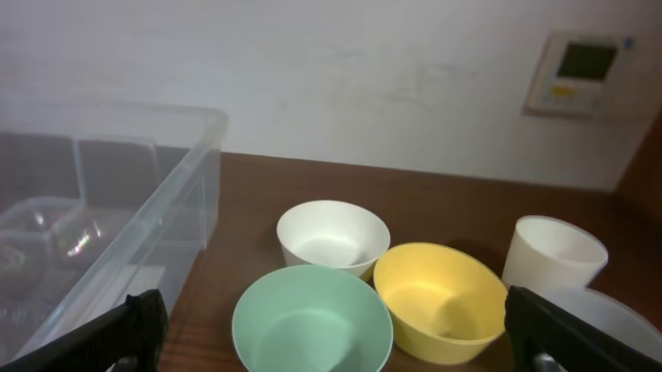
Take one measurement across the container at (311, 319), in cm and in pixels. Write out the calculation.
True span ~ 12.0 cm
Opposite edges: (233, 318), (389, 318)
Span in the image = 389 - 233 = 156 px
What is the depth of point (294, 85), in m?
0.568
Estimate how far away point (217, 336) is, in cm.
28.3
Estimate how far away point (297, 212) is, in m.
0.389
